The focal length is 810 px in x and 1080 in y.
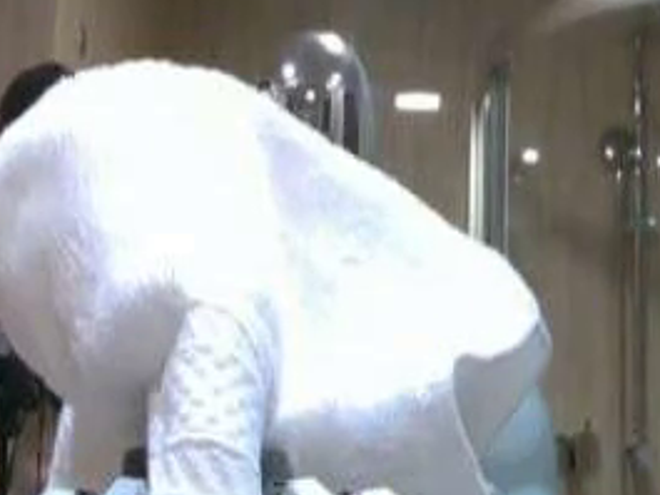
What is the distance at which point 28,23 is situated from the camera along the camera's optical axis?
187.4 centimetres

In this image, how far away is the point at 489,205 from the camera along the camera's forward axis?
101.18 inches

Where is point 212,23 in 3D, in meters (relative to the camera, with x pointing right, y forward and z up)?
(-0.414, 2.840, 0.603)

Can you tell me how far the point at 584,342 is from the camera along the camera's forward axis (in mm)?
2664

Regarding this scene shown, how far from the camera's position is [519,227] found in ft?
8.893

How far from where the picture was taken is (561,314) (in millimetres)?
2685

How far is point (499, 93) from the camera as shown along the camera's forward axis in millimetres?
2445

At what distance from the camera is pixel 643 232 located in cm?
266.4

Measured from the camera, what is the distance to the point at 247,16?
111.54 inches

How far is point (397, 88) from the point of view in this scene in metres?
2.832
